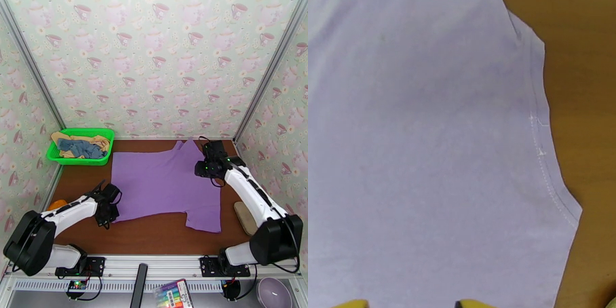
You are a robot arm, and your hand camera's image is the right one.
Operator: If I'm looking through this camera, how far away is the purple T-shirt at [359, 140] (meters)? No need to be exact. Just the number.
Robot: 0.26
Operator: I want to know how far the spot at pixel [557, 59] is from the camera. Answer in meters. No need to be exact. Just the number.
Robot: 0.28
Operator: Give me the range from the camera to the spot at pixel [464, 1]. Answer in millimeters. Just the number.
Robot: 283
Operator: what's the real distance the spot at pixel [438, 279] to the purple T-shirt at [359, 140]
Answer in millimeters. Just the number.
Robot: 151
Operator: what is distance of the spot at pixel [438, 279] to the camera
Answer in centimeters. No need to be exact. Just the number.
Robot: 25
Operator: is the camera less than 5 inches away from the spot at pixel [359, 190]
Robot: No.
